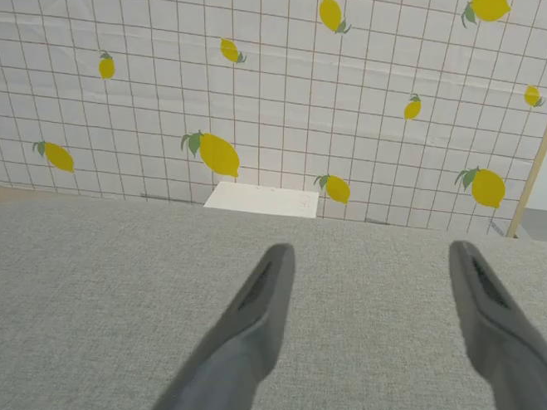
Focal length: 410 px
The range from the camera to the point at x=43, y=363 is 234 mm.
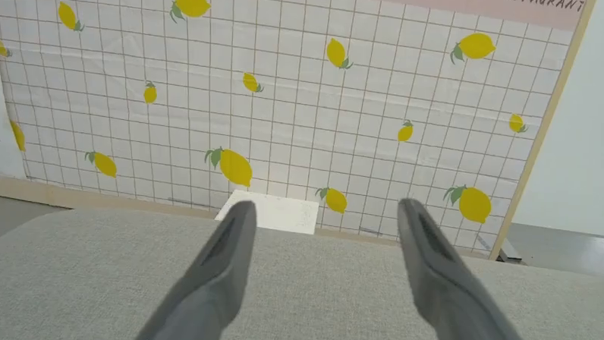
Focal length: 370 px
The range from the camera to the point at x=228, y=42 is 795 mm.
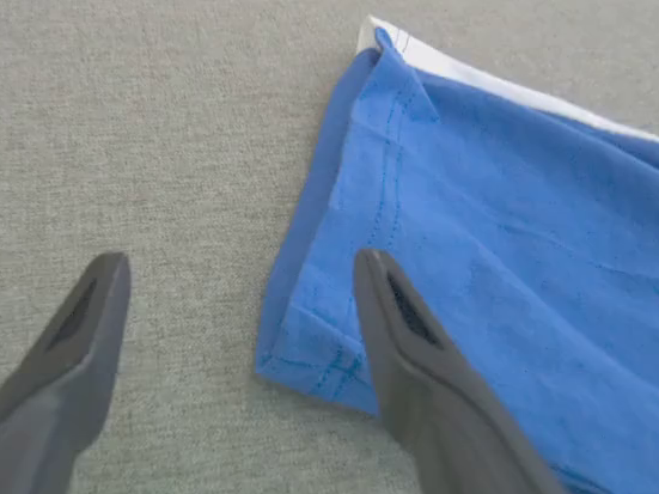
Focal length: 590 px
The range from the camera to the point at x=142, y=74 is 213 mm.
